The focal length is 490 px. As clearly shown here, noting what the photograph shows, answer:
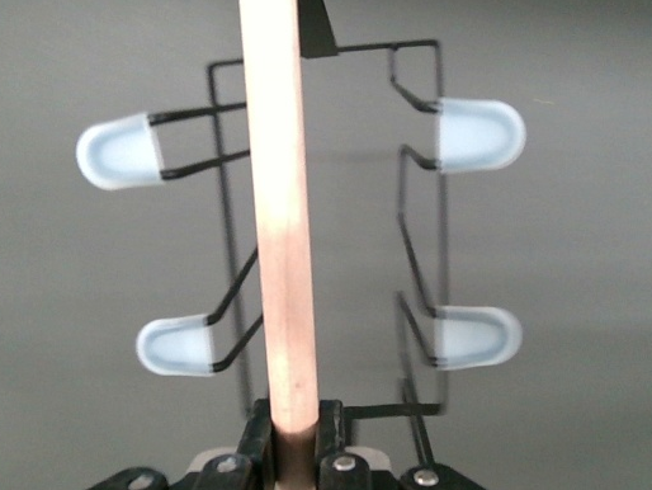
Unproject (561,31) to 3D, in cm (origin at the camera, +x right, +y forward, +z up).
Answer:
(26.4, 55.5, 24.0)

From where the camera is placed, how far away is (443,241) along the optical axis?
594mm

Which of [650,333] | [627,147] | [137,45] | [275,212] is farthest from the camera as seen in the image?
[650,333]

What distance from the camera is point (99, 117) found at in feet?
1.793

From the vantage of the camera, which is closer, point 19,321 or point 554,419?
point 19,321

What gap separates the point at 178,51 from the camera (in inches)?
21.19

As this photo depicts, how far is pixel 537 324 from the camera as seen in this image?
62.1 cm

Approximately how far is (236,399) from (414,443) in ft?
0.794

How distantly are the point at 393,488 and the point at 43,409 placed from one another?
635 millimetres

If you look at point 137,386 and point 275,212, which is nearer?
point 275,212

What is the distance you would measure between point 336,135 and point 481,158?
1.413ft

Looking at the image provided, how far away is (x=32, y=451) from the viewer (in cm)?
61.7

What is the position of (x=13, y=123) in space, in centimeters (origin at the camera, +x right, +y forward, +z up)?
(-34.3, 54.3, 13.3)

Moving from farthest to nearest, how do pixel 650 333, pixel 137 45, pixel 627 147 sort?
pixel 650 333, pixel 627 147, pixel 137 45

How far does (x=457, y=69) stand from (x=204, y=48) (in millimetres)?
280

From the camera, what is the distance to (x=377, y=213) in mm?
583

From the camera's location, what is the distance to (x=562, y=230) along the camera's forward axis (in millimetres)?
599

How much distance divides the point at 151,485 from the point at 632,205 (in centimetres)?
65.1

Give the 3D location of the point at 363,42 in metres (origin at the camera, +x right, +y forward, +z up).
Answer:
(0.041, 0.547, 0.222)

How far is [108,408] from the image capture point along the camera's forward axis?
2.005 feet

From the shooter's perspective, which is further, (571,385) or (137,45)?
(571,385)

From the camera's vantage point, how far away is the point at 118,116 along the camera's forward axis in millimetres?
547

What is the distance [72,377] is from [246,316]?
230 millimetres
